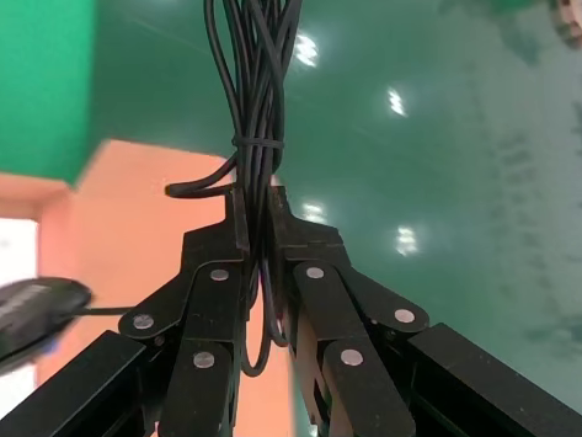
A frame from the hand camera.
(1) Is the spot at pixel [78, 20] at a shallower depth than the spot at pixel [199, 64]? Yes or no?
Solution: yes
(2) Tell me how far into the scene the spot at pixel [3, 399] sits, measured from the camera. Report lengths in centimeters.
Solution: 39.3
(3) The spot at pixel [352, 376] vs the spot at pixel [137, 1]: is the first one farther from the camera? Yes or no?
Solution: no
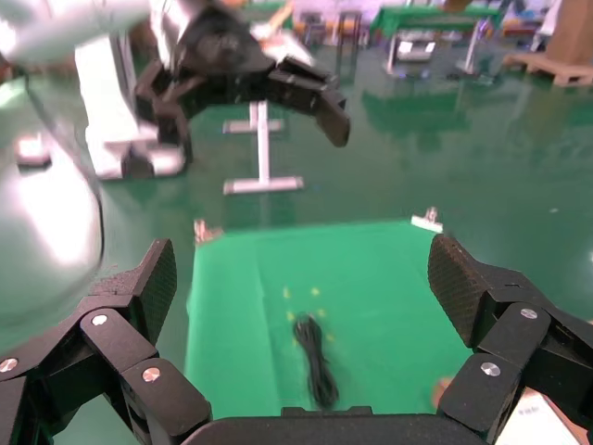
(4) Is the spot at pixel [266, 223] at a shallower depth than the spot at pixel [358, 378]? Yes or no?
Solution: no
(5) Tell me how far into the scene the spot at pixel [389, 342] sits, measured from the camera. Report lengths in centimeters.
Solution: 55.3
